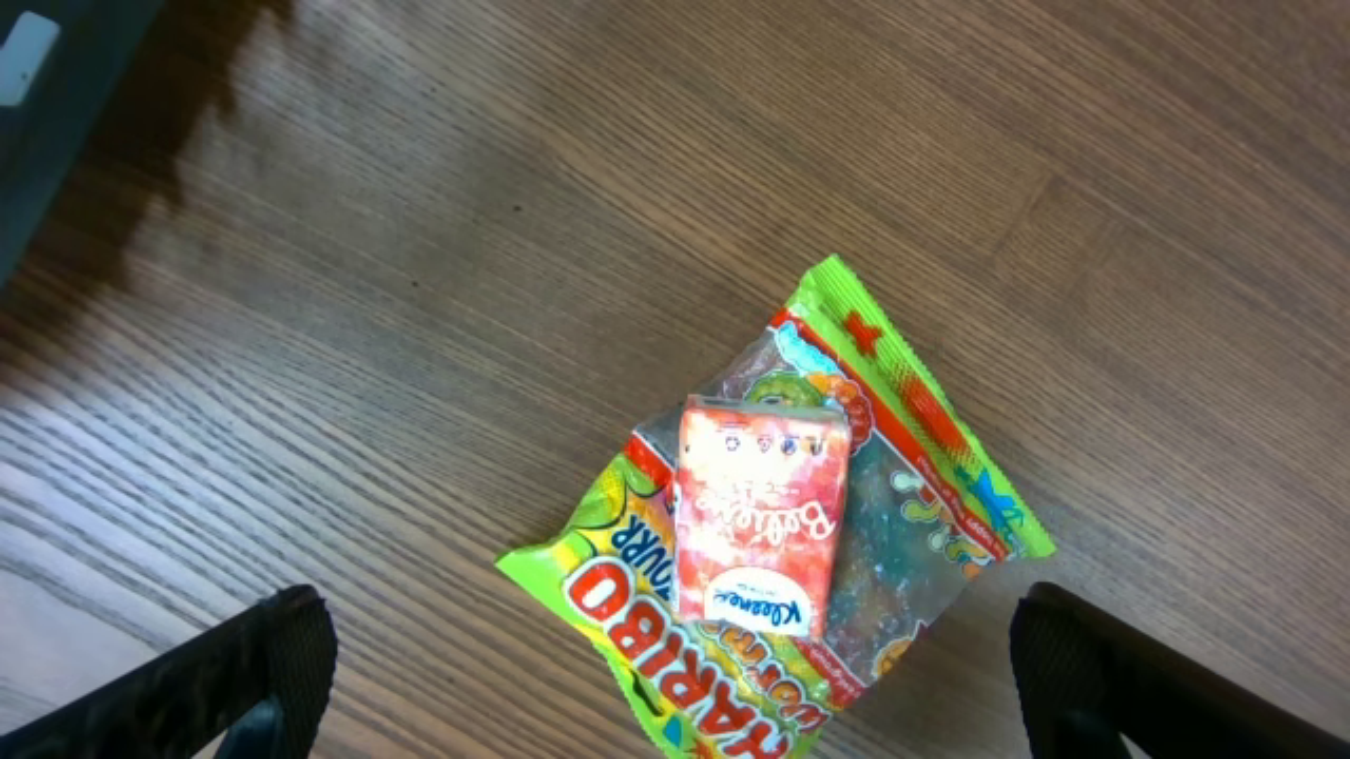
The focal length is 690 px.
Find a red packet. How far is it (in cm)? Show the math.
Pixel: (762, 475)
Edges: (746, 629), (768, 404)
Apparent span = sqrt((768 - 746)^2 + (629 - 404)^2) = 226 px
Physical span: about 7.4 cm
Depth = focal length * physical span / apparent span = 690 * 7.4 / 226 = 22.6 cm
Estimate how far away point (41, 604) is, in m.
0.256
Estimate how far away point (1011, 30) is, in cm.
24.9
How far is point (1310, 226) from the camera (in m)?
0.269
